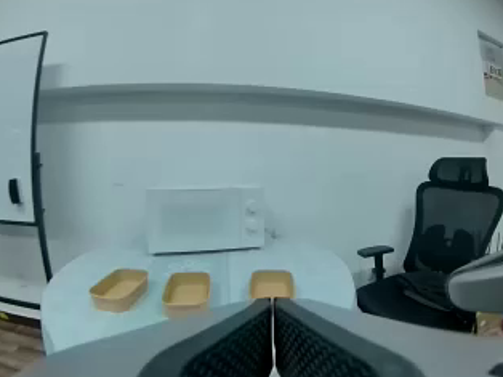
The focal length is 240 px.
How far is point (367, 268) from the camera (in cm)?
147.4
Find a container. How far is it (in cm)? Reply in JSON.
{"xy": [124, 286], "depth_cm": 60.4}
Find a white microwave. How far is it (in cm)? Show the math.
Position in the image: (185, 218)
Opposite edges: (146, 220), (263, 218)
Size in pixels = √((263 - 146)² + (220 - 218)²) = 117 px
Real size ≈ 44.6 cm
Distance from the camera = focal length · real size / size in pixels = 240 · 44.6 / 117 = 91.5 cm
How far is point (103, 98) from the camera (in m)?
1.13
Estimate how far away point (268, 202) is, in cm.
133.0
